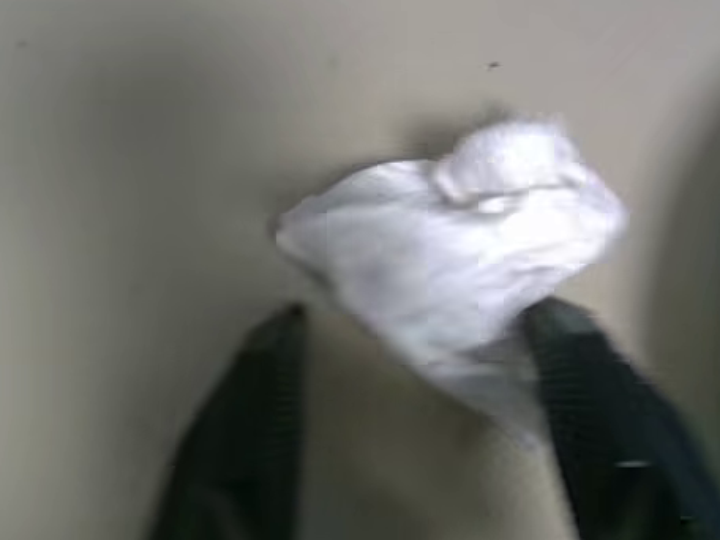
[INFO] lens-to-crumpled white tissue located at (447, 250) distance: 10.7 cm
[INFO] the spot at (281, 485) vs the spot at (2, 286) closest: the spot at (281, 485)
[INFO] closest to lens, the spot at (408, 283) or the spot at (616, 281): the spot at (408, 283)
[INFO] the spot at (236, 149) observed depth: 13.9 cm
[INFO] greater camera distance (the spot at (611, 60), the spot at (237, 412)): the spot at (611, 60)
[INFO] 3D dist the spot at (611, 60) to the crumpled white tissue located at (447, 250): 8.3 cm
